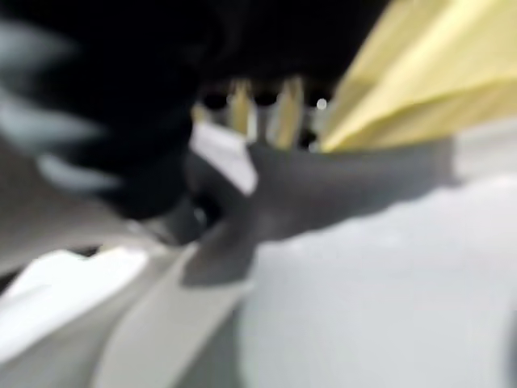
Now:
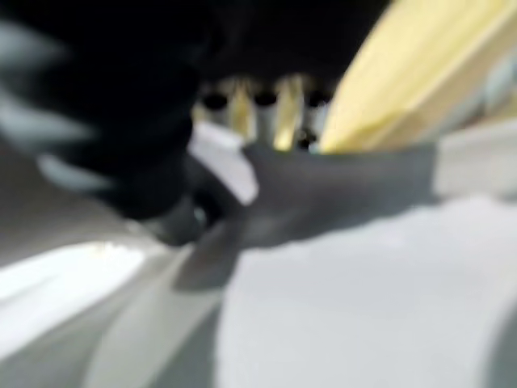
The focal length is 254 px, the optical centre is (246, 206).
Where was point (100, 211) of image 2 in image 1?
on the gripper
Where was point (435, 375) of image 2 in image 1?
out of view
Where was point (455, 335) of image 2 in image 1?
out of view
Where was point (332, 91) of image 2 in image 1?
on the gripper
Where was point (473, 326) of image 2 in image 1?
out of view
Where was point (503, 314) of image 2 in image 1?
out of view
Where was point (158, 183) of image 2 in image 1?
on the gripper
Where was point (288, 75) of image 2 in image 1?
on the gripper
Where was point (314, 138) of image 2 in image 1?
on the gripper
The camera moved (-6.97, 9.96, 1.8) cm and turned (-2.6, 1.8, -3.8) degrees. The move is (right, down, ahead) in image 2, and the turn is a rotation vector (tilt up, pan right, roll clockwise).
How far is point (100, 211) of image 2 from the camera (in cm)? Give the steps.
In image 1: it moves with the camera, so can't triangulate
Estimated depth ≈ 10.8 cm
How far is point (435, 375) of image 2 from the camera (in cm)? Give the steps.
In image 1: out of view, so can't triangulate
Estimated depth ≈ 7.4 cm
